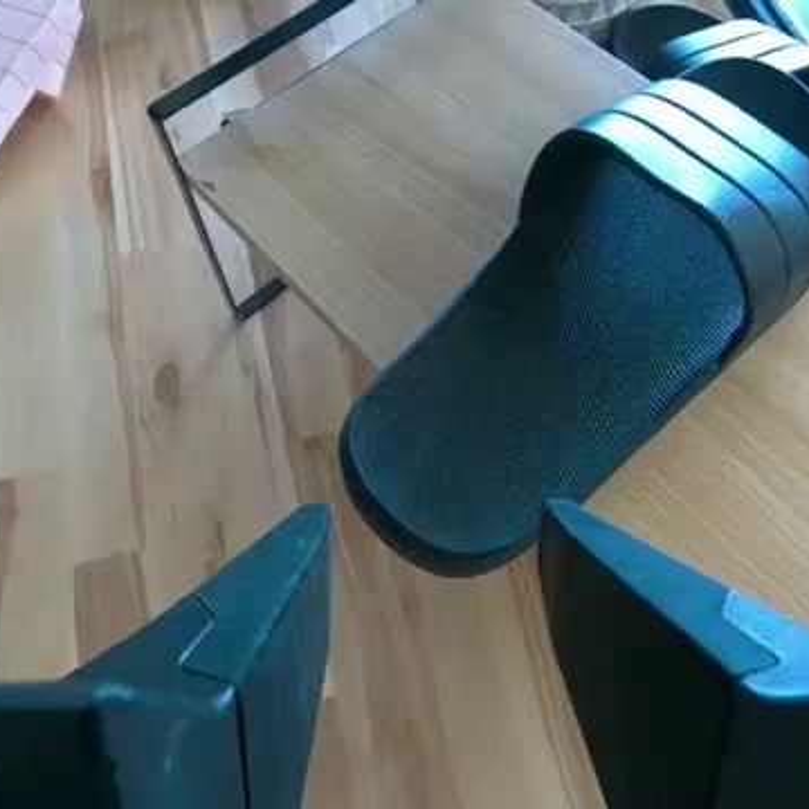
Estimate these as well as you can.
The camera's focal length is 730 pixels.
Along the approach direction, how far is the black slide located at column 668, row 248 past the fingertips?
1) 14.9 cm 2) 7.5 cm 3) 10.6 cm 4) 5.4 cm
1
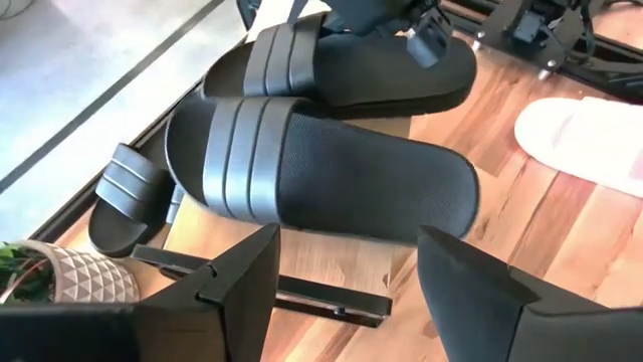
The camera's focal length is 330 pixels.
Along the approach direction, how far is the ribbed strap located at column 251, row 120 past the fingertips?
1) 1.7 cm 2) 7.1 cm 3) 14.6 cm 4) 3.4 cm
3
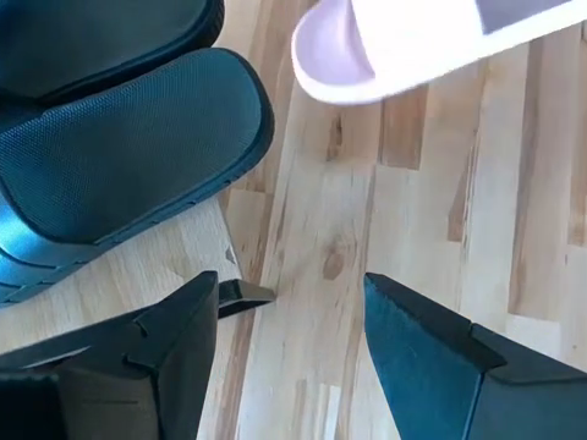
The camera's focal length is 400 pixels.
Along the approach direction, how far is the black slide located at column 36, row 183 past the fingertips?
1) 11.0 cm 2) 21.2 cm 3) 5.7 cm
1
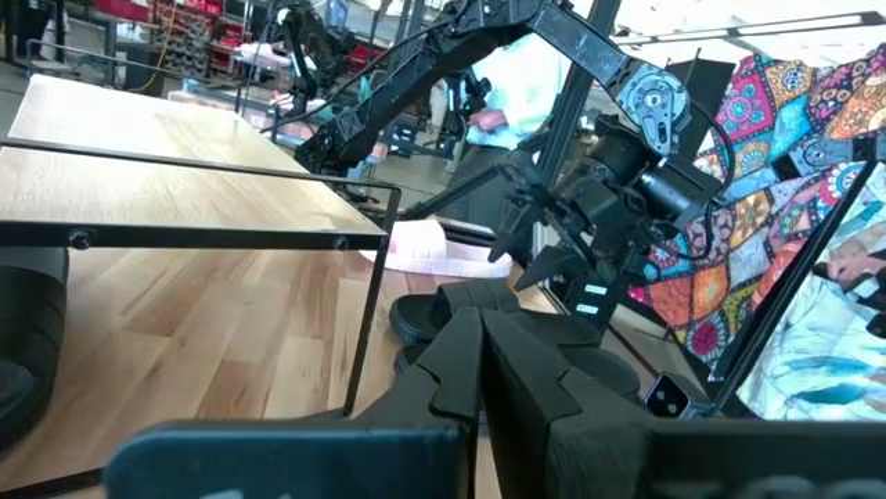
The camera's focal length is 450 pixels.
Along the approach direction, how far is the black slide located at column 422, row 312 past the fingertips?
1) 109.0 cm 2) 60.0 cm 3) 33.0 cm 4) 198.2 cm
3
